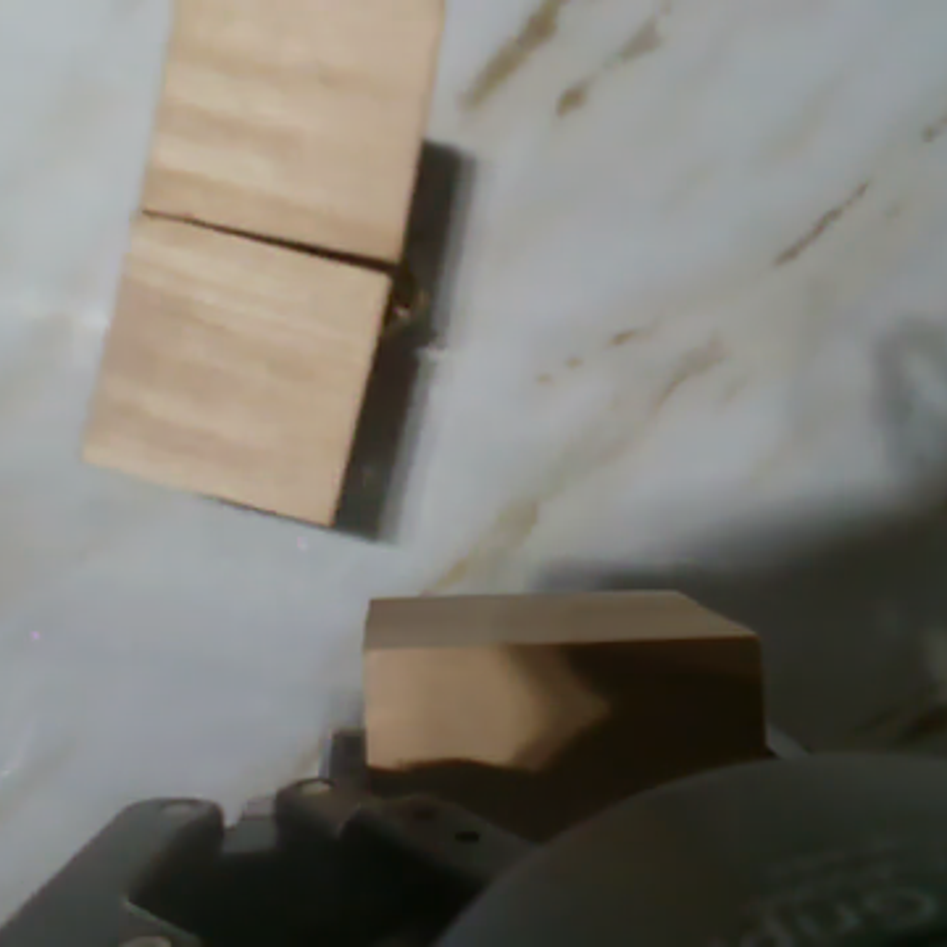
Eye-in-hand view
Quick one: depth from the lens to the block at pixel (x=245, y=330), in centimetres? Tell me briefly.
Its depth is about 27.1 cm.
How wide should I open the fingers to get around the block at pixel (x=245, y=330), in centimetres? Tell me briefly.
That'd be about 5.9 cm.
